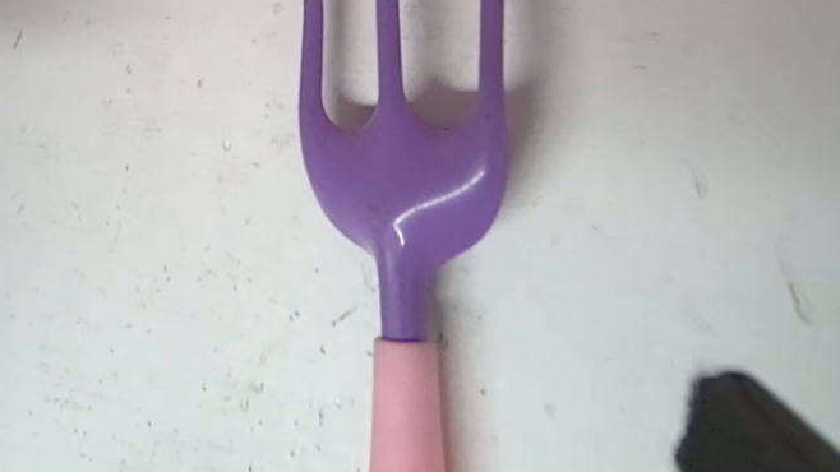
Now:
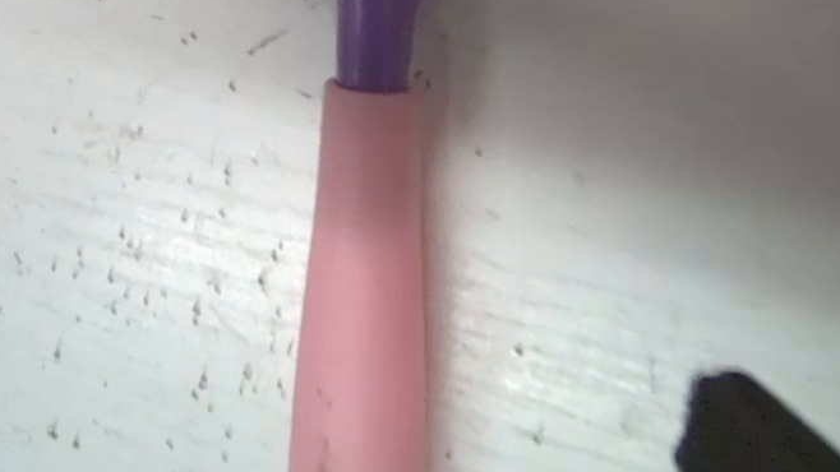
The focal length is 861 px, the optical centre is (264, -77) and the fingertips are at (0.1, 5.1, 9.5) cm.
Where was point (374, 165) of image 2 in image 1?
[407, 392]
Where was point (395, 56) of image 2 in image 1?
[417, 316]
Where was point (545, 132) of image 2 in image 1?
[523, 374]
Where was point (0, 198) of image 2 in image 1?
[166, 444]
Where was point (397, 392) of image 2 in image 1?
out of view
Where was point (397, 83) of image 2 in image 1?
[420, 335]
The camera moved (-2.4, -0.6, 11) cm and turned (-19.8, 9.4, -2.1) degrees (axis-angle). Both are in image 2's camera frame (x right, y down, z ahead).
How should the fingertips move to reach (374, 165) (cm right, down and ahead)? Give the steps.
Match in image 1: (407, 392)
Lens distortion: small
Without the rotation = (407, 392) rotated by (19.8, -9.4, 2.1) degrees = (245, 54)
Parallax in x = 245 - 374 = -129 px
Pixels from centre = 245 - 264 = -19 px
Depth = (focal length · move right - pixels from centre · move ahead) / parallax = (861 · (-2.4) - (-19) · 11) / (-129) = (-2066.4 - (-209)) / (-129) = -1857.4 / (-129) = 14.4 cm
Right of the camera ≈ 1.9 cm
Down from the camera ≈ 3.8 cm
Offset = (right, down, depth) - fingertips = (1.9, 3.8, 14.4) - (0.1, 5.1, 9.5) = (1.8, -1.3, 4.9) cm
Is that point where the fingertips would close? no
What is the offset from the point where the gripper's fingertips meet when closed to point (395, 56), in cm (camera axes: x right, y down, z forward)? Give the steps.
Match in image 1: (417, 316)
Lens distortion: small
Without the rotation = (417, 316) rotated by (19.8, -9.4, 2.1) degrees = (258, -7)
Parallax in x = 258 - 395 = -137 px
Pixels from centre = 258 - 264 = -6 px
Depth = (focal length · move right - pixels from centre · move ahead) / parallax = (861 · (-2.4) - (-6) · 11) / (-137) = (-2066.4 - (-66)) / (-137) = -2000.4 / (-137) = 14.6 cm
Right of the camera ≈ 2.2 cm
Down from the camera ≈ 2.1 cm
Offset = (right, down, depth) - fingertips = (2.2, 2.1, 14.6) - (0.1, 5.1, 9.5) = (2.1, -3.0, 5.1) cm
Is that point where the fingertips would close? no
